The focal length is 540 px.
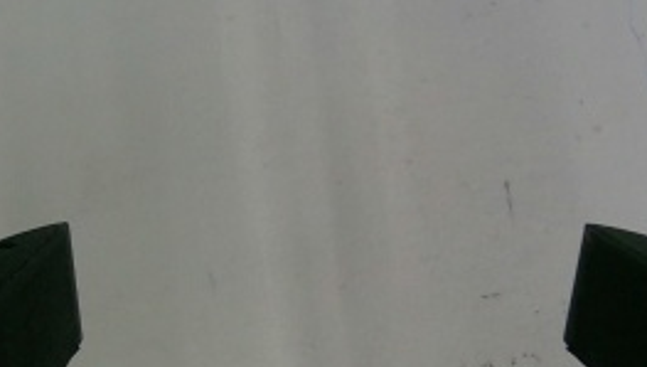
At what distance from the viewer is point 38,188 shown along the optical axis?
8.60 inches

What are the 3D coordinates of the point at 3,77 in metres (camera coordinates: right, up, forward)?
(-0.141, 0.047, 0.225)

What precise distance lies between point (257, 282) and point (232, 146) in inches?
2.25

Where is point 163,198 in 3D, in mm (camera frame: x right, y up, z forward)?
(-67, -6, 219)

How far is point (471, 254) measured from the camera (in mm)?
219

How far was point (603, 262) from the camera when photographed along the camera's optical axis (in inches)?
3.64

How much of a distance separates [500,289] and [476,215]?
31 mm

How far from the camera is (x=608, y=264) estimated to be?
9.1cm

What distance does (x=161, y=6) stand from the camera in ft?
0.76

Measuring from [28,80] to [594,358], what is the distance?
0.23 meters

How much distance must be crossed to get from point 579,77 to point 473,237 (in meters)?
0.08

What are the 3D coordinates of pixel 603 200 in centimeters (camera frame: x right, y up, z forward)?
(11.1, -0.7, 22.3)

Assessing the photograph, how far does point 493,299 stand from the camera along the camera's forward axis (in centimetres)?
21.7

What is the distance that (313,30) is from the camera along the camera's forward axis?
0.754ft

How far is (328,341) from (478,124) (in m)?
0.11

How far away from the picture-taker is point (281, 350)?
21.2cm

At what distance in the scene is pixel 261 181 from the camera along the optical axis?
0.22 m

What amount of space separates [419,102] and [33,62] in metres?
0.17
